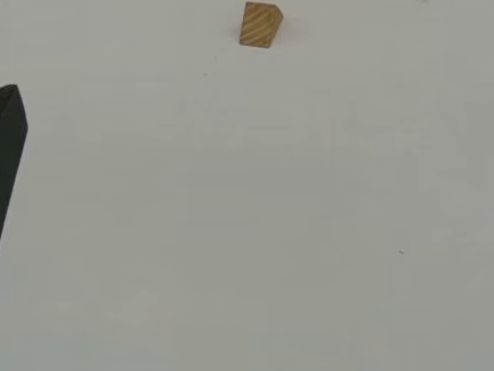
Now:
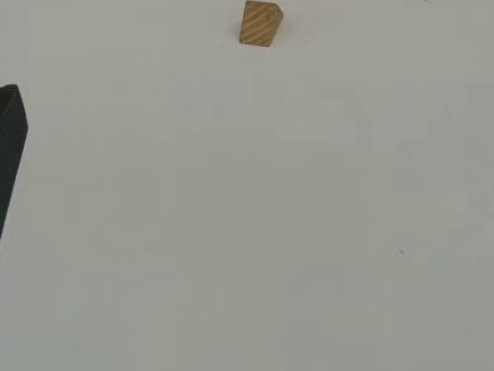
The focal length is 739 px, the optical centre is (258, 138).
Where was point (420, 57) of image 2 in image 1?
[420, 59]
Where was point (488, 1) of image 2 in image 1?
[488, 3]
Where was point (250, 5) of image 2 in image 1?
[250, 6]
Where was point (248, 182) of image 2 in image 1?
[247, 183]
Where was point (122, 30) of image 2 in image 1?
[122, 31]
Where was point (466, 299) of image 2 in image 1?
[465, 300]
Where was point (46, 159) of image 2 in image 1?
[46, 160]
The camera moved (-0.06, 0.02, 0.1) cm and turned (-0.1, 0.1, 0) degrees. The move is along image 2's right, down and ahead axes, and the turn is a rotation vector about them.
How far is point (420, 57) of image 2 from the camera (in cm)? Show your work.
In image 1: (420, 59)
Lens distortion: small
With the camera's turn undone = (420, 59) rotated by (0.1, -0.1, 0) degrees = (419, 58)
Shift in x = 419 - 420 = -1 px, too small to triangulate
Depth by eye ~ 55.3 cm
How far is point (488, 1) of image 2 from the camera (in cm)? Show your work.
In image 1: (488, 3)
Lens distortion: small
With the camera's turn undone = (488, 3) rotated by (0.1, -0.1, 0) degrees = (487, 2)
Shift in x = 487 - 488 = -1 px, too small to triangulate
Depth by eye ~ 61.2 cm
